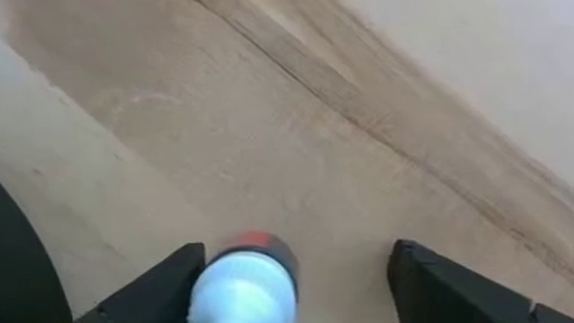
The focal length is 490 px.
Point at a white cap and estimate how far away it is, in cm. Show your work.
Location: (243, 301)
Endpoints: (191, 310), (293, 310)
Size in the image = 293 - 191 = 102 px
True size ≈ 1.6 cm
Depth = focal length * true size / size in the image = 490 * 1.6 / 102 = 7.7 cm
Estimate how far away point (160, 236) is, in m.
0.114
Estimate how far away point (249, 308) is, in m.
0.073
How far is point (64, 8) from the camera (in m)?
0.114
